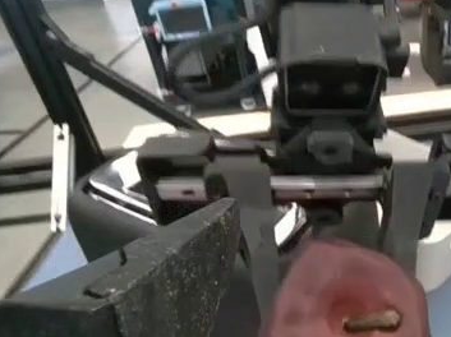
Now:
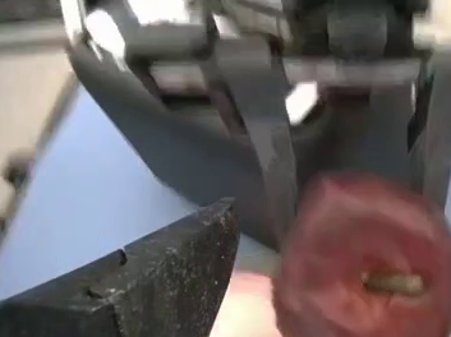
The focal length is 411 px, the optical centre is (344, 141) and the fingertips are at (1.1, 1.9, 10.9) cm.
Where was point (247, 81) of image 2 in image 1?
[240, 176]
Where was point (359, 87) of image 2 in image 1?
[333, 200]
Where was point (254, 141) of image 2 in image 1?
[244, 228]
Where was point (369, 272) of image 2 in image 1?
[349, 316]
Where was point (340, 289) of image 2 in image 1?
[323, 325]
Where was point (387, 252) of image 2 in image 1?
[364, 293]
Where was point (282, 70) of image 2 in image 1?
[269, 182]
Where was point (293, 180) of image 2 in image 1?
[276, 264]
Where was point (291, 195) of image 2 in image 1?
[275, 275]
